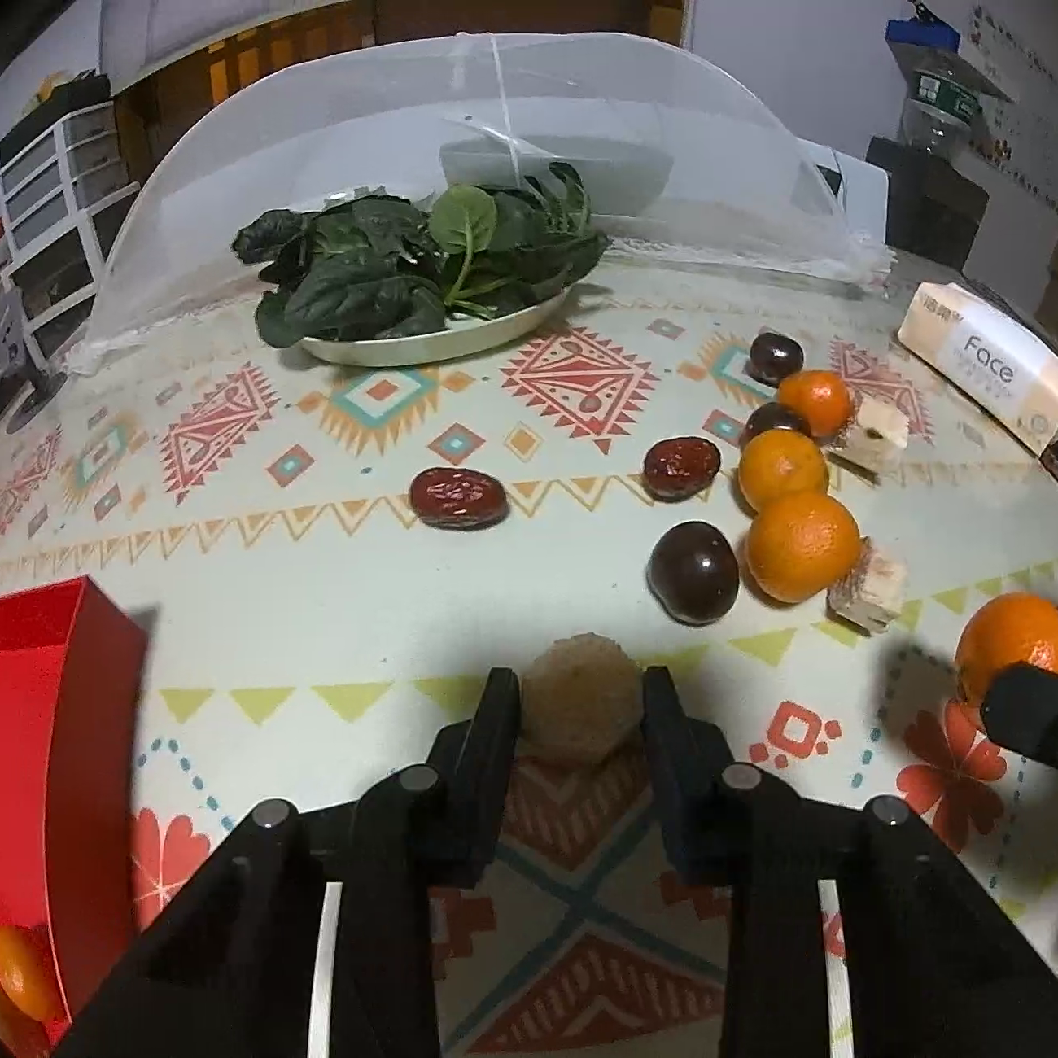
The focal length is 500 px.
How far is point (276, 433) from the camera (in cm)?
18.8
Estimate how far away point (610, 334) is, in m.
0.248
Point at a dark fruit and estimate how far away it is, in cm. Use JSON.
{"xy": [694, 578], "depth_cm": 13.1}
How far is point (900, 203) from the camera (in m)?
0.942
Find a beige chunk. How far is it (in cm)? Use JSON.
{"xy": [581, 692], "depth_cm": 11.1}
